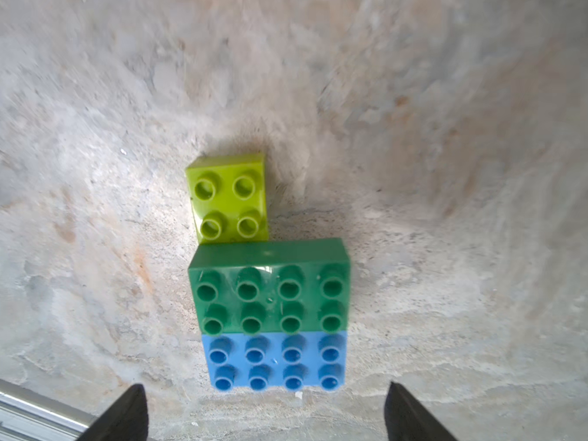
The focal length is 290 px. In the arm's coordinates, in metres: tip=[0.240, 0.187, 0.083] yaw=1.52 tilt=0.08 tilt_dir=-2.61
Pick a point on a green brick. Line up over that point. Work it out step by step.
Green brick: pixel (261, 286)
Spot straight below the gripper: (267, 324)
Offset right in the image ≈ -0.003 m
Offset up in the image ≈ 0.019 m
Image right, in the arm's axes = (cos(yaw), sin(yaw)) = (cos(1.52), sin(1.52)) = (0.051, 0.999)
Image up, in the arm's axes = (-sin(yaw), cos(yaw)) = (-0.999, 0.051)
Move = offset right * image right + offset up * image up = -0.003 * (0.051, 0.999) + 0.019 * (-0.999, 0.051) = (-0.019, -0.002) m
New position = tip + move = (0.240, 0.187) + (-0.019, -0.002) = (0.221, 0.185) m
Distance to move = sqrt((-0.019)^2 + (-0.002)^2) = 0.019 m
Lined up before the move (within 0.02 m)? 0.019 < 0.02, so yes
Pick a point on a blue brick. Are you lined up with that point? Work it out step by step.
Blue brick: pixel (267, 360)
Spot straight below the gripper: (267, 324)
Offset right in the image ≈ 0.000 m
Offset up in the image ≈ -0.020 m
Image right, in the arm's axes = (cos(yaw), sin(yaw)) = (cos(1.52), sin(1.52)) = (0.051, 0.999)
Image up, in the arm's axes = (-sin(yaw), cos(yaw)) = (-0.999, 0.051)
Move = offset right * image right + offset up * image up = 0.000 * (0.051, 0.999) + (-0.020) * (-0.999, 0.051) = (0.020, -0.001) m
New position = tip + move = (0.240, 0.187) + (0.020, -0.001) = (0.260, 0.186) m
Distance to move = sqrt(0.020^2 + (-0.001)^2) = 0.02002 m
Lined up (within 0.02 m)? 0.02002 >= 0.02, so no
